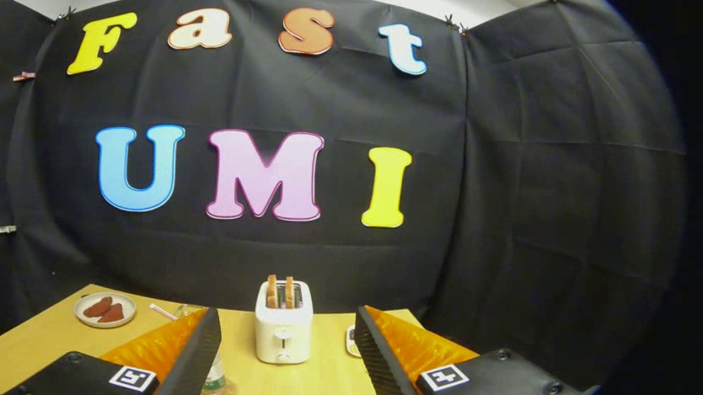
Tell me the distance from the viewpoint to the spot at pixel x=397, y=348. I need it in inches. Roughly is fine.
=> 4 in
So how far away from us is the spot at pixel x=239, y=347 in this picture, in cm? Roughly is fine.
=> 54 cm
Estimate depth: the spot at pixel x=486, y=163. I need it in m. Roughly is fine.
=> 0.97 m
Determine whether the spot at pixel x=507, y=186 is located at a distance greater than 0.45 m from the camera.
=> yes
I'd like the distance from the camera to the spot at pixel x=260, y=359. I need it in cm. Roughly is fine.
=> 50 cm
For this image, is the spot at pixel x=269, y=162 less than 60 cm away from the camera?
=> no
